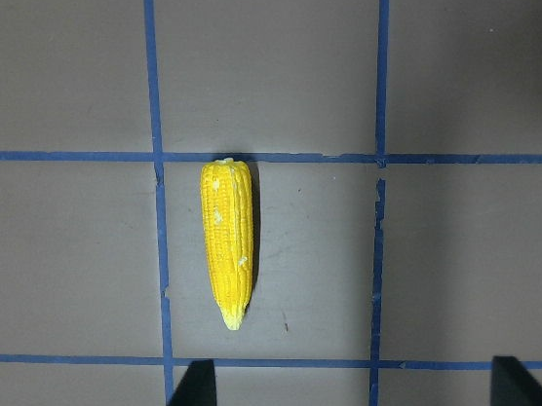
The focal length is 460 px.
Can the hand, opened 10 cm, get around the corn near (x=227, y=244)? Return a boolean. True
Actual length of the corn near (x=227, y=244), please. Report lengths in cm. 16.1 cm end to end.
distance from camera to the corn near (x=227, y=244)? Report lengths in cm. About 39.5 cm.
